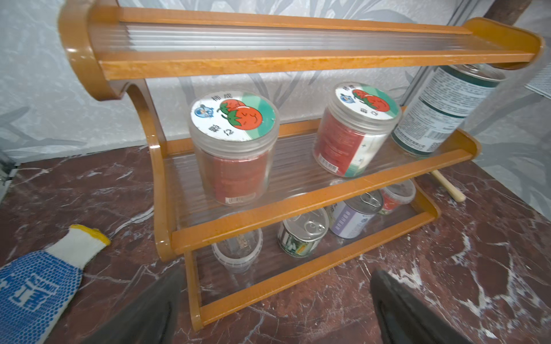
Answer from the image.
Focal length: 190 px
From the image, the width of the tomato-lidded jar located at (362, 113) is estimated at 3.0 in.
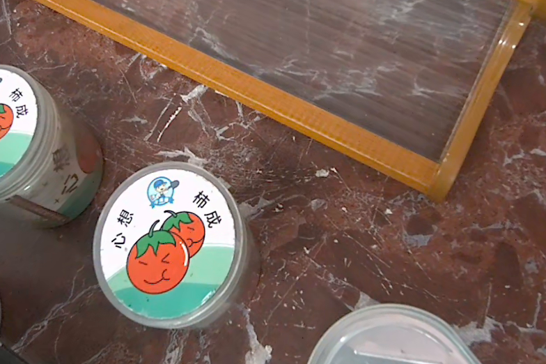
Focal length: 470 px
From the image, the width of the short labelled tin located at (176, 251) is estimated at 3.2 in.
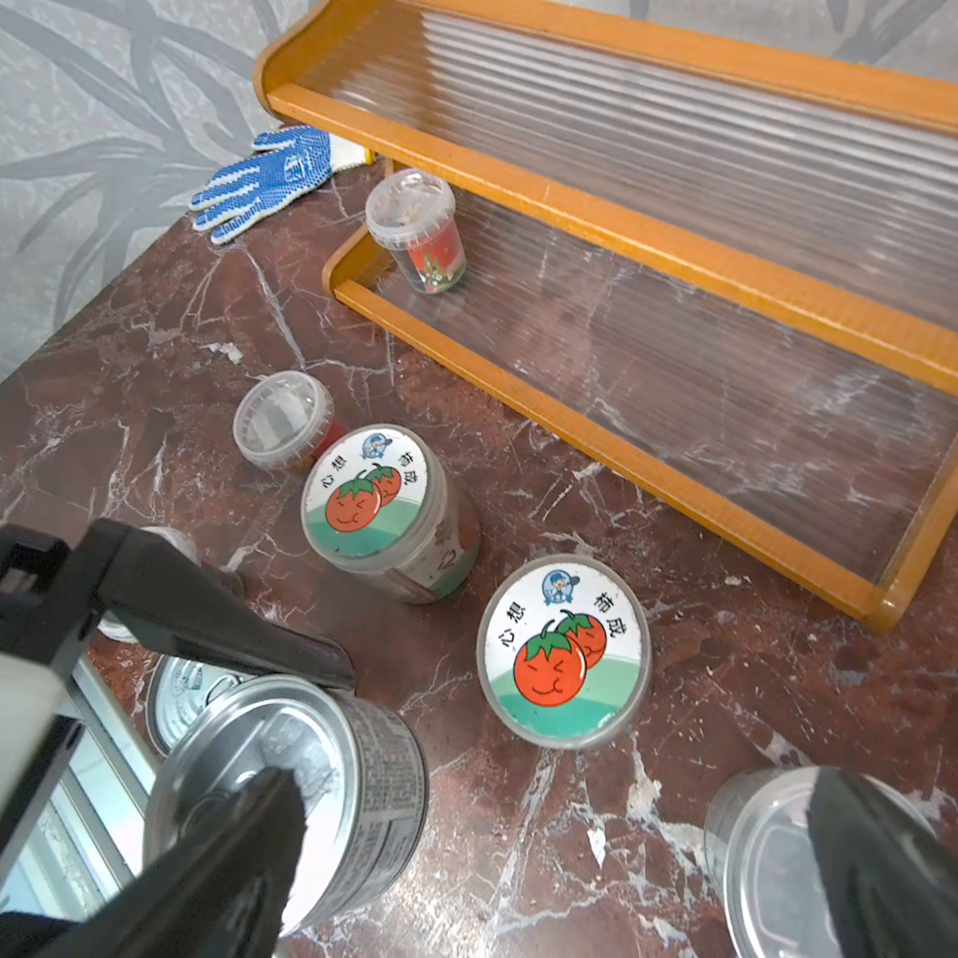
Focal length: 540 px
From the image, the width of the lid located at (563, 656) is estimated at 3.2 in.
